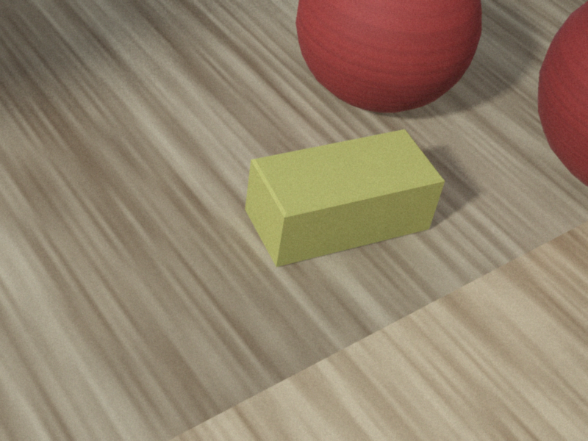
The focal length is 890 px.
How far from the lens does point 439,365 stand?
0.253 m

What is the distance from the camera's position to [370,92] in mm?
307

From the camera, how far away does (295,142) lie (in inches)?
12.45

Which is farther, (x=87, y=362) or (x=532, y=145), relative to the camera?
(x=532, y=145)

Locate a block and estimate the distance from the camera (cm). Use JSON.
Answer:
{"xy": [341, 195], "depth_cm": 26.6}

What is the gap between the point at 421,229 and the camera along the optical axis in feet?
0.955

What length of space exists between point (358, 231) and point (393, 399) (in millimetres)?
57

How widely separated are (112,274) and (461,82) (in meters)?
0.166

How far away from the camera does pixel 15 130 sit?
303 mm

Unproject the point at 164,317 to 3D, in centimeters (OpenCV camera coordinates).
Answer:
(-3.7, 2.8, 25.5)

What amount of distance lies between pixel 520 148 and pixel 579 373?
10.1 cm

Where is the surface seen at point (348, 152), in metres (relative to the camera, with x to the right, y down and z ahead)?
(0.017, -0.021, 0.280)

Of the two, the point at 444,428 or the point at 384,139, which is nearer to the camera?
the point at 444,428

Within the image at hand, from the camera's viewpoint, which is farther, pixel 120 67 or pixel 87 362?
pixel 120 67

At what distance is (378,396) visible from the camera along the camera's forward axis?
0.798ft

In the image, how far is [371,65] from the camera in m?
0.297

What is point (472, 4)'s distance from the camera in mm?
303

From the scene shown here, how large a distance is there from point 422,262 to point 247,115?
0.286 feet
